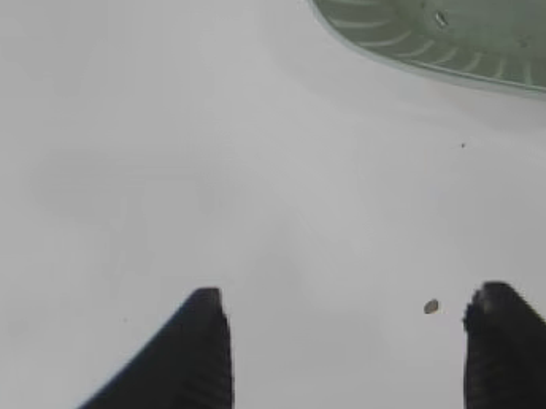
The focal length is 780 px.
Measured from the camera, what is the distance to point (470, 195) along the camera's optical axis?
323mm

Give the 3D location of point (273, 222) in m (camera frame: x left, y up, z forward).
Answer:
(0.000, -0.008, 0.350)

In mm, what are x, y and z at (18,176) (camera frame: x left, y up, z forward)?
(119, 14, 383)

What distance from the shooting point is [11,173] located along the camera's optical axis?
0.384 m

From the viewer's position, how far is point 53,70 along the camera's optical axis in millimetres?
372

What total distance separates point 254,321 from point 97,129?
11.4 cm

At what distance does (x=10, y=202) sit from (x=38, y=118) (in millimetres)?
43

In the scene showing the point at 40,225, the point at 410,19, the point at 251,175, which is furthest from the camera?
the point at 40,225

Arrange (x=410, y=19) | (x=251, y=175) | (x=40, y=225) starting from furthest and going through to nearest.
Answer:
(x=40, y=225) > (x=251, y=175) > (x=410, y=19)

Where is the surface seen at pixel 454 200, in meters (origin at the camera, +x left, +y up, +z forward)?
(-0.077, 0.001, 0.325)

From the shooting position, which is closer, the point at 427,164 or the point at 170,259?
the point at 427,164

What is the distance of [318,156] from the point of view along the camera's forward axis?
1.117 ft

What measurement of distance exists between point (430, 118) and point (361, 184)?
4.2 centimetres

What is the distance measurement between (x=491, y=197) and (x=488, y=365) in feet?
0.748

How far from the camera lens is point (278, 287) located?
0.352 meters

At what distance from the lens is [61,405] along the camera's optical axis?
1.282ft

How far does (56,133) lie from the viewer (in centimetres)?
37.5

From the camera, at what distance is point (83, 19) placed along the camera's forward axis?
0.365 metres

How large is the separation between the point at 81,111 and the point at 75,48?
0.097 feet

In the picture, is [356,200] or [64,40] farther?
[64,40]

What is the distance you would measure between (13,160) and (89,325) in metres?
0.086

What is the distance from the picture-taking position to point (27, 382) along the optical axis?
15.53 inches

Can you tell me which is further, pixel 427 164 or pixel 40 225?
pixel 40 225
